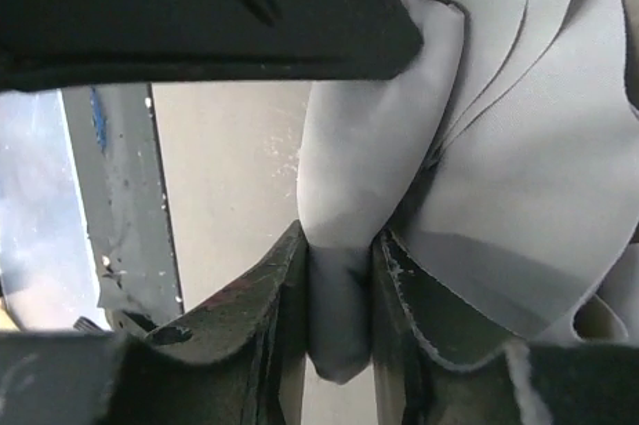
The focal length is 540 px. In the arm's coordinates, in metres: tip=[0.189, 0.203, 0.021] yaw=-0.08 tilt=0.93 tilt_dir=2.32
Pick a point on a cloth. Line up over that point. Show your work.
Cloth: pixel (512, 162)
Where the gripper would land: (371, 219)
Error right in the image ≈ 0.045 m
Error up in the image ≈ 0.030 m
Image right, in the arm's axes = (cos(yaw), sin(yaw)) = (cos(-0.08), sin(-0.08)) = (0.997, -0.080)
Image up, in the arm's axes = (-sin(yaw), cos(yaw)) = (0.080, 0.997)
Move = error right × image right + error up × image up = 0.045 × (0.997, -0.080) + 0.030 × (0.080, 0.997) = (0.047, 0.026) m
New position = tip + move = (0.189, 0.203) + (0.047, 0.026) = (0.236, 0.229) m
Length of the move = √(0.047² + 0.026²) = 0.054 m
Lined up already (within 0.02 m)? 0.054 ≥ 0.02, so no
